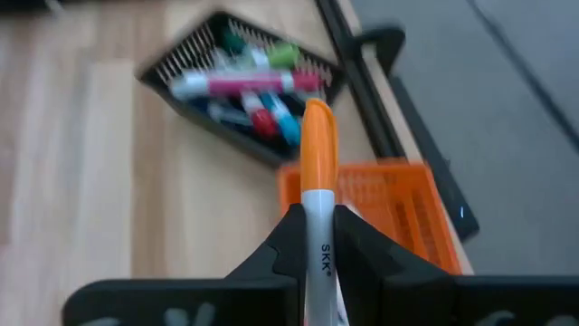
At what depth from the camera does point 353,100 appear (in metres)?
0.316

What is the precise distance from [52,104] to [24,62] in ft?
0.229

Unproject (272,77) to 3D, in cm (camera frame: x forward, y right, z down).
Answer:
(25.8, -1.6, -7.6)

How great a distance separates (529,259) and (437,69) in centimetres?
96.4

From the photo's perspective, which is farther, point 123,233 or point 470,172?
point 470,172

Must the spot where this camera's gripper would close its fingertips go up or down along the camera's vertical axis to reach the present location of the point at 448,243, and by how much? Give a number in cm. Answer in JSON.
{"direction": "down", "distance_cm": 3.5}

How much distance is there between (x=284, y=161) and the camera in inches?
9.27

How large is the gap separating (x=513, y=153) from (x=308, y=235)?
1.589 m

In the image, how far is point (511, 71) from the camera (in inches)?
61.11

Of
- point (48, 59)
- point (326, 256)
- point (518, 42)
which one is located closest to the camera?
point (326, 256)

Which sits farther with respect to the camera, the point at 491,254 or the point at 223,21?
the point at 491,254

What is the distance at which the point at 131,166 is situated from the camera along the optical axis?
0.878ft

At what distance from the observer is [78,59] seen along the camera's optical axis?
31.8 cm

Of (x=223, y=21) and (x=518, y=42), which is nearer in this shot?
(x=223, y=21)

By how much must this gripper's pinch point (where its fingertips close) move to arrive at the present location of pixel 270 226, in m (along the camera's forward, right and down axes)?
(0.143, -0.028, 0.035)

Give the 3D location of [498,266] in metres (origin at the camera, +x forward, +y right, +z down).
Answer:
(1.093, 0.777, 0.384)

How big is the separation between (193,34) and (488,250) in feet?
4.201

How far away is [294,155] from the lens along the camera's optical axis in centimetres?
25.0

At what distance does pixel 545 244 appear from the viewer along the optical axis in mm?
1145

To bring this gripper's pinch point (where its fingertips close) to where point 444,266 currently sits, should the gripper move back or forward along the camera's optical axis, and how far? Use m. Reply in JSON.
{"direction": "forward", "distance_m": 0.091}

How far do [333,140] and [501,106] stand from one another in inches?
66.95

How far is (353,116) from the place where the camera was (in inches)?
12.06

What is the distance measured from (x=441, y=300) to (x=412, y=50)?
177.9 centimetres

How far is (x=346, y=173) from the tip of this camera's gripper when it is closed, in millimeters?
114

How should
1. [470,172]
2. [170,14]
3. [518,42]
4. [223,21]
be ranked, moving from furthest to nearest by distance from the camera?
[518,42] > [470,172] > [170,14] > [223,21]

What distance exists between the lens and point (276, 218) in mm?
255

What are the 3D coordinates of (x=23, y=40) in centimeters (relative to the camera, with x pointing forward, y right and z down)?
(32.5, -29.7, -13.8)
